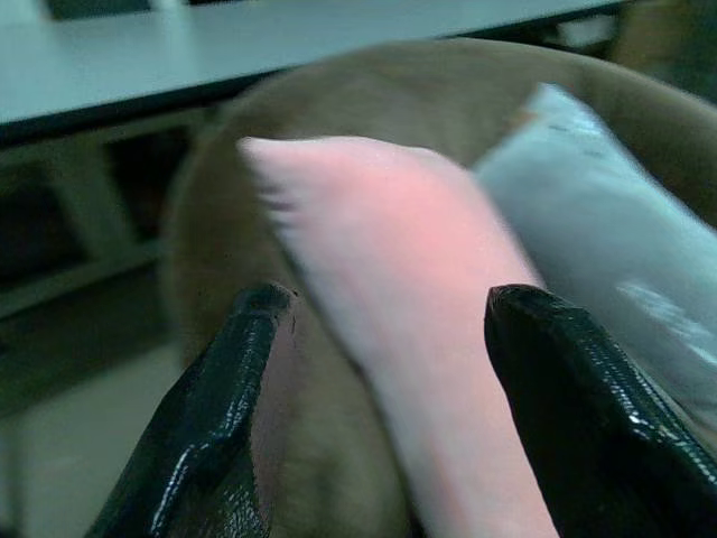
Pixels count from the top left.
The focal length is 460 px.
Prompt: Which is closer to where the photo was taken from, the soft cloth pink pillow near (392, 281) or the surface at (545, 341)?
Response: I'd say the surface at (545, 341).

